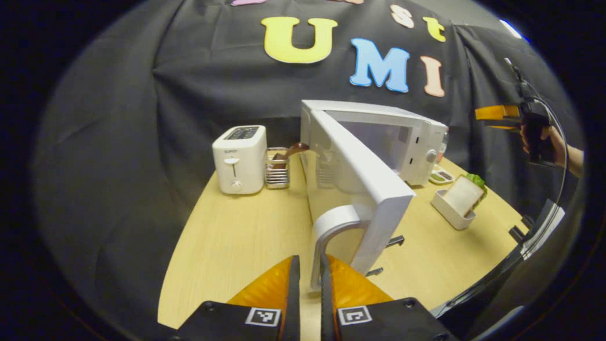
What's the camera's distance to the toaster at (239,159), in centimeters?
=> around 46.6 cm
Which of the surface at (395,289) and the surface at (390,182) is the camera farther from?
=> the surface at (395,289)
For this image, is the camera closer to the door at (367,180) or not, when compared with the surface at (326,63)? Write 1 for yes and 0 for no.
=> 1
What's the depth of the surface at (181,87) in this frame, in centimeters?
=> around 61.0 cm
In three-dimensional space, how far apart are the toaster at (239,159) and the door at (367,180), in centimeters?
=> around 39.5 cm
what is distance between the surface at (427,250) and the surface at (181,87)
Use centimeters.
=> around 108.2 cm
